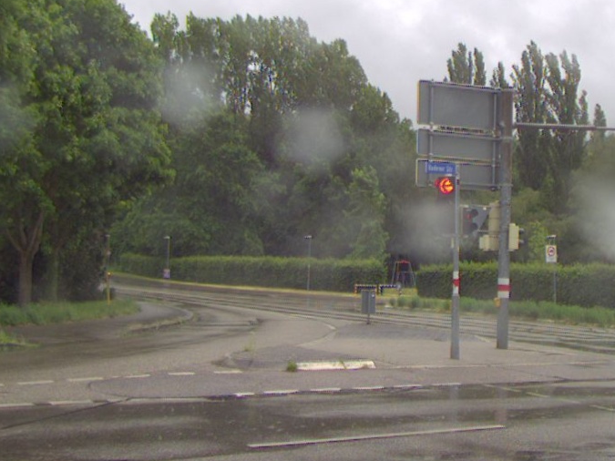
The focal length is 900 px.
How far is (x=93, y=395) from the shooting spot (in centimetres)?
1106

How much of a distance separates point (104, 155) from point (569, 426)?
21.7 metres

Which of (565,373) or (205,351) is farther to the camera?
(205,351)

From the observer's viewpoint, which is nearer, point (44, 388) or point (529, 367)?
point (44, 388)

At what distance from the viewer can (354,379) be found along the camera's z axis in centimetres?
1312

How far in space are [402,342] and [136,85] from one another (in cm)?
1527

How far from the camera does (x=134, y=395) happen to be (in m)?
11.3

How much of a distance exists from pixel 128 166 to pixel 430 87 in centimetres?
1324

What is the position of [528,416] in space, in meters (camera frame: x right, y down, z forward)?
(2.47, 1.99, 9.81)

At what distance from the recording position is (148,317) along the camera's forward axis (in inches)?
1070

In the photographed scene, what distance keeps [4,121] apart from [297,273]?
180ft

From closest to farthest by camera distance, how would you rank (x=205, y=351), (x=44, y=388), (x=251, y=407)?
(x=44, y=388)
(x=251, y=407)
(x=205, y=351)

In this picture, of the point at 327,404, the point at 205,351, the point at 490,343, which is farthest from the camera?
the point at 490,343

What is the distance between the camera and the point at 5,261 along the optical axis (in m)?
42.4

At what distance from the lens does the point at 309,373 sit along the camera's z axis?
1362 cm

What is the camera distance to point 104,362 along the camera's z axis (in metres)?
14.5

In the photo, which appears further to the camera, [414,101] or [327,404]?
[414,101]

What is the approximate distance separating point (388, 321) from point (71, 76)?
12.7m

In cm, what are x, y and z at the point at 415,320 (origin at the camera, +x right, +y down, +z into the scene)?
(321, 257, 2642)

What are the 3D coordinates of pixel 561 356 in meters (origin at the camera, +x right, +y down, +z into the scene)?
(4.88, 2.33, 16.93)

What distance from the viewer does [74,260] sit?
145 feet

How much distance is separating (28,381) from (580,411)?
24.1 feet

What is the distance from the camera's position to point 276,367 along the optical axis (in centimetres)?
1423
